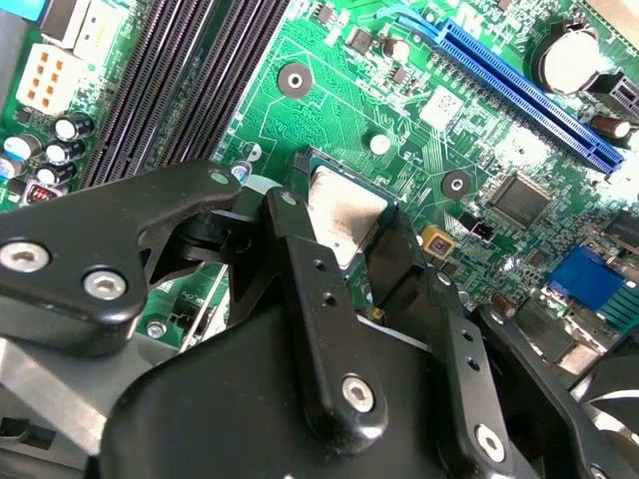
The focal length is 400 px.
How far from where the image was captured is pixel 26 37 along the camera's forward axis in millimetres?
129

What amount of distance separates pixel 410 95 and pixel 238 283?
91 millimetres

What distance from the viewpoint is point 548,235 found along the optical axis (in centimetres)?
17.2

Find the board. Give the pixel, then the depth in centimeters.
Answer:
[329,60], 13.6 centimeters

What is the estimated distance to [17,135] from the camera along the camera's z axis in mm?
131

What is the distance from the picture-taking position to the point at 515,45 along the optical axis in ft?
0.458

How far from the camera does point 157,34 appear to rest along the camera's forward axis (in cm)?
12.3

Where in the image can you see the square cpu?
(341, 214)

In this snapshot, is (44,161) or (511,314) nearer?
(44,161)

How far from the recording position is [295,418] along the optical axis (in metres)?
0.063

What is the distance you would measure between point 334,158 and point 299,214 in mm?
48

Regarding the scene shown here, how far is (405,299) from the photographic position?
12.1 centimetres

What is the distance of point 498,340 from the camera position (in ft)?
0.363

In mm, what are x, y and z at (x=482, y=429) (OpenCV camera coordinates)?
(30, 35, 71)

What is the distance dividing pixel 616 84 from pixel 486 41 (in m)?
0.048

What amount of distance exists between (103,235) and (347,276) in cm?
11.1

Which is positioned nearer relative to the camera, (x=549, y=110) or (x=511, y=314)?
(x=549, y=110)

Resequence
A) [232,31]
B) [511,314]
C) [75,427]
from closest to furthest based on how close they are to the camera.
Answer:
[75,427] → [232,31] → [511,314]

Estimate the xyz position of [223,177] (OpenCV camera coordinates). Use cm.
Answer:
(-2.6, -1.7, 10.9)
